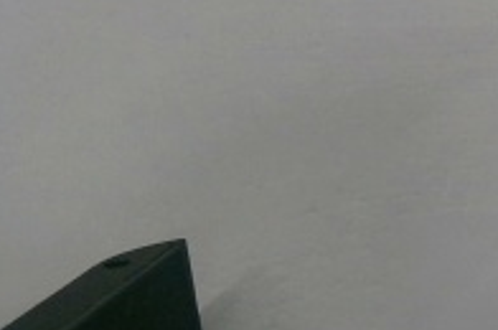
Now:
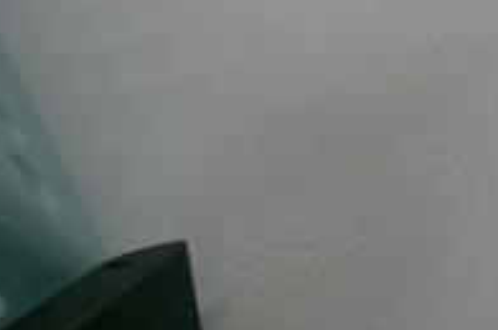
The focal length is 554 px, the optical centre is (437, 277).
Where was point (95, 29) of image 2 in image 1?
out of view
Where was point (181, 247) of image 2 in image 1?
on the gripper
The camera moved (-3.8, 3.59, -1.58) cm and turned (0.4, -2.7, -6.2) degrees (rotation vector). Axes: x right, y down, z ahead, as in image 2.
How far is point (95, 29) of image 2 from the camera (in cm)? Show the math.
Match in image 1: out of view, so can't triangulate
Depth: about 12.6 cm
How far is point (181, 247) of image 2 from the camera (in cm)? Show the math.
Match in image 1: it moves with the camera, so can't triangulate
Depth: about 8.0 cm
